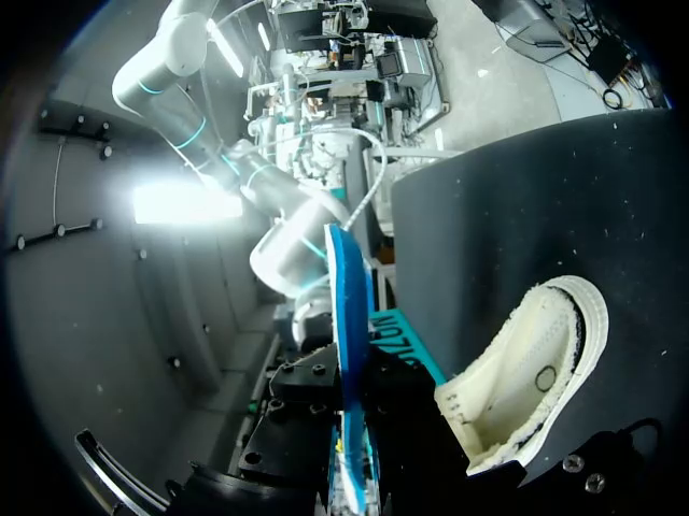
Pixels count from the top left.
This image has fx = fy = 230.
1. Which has the lower depth value, the spot at <377, 122> or the spot at <289, 291>?
the spot at <289, 291>
2. If I'm looking through this camera, how far away is the spot at <475, 163>?
The camera is 8.8 in from the spot at <475, 163>.
3. The spot at <494, 328> is how far from the camera?
The camera is 8.7 in from the spot at <494, 328>.
4. Is the spot at <452, 129> further back in the scene than the spot at <225, 109>?
no
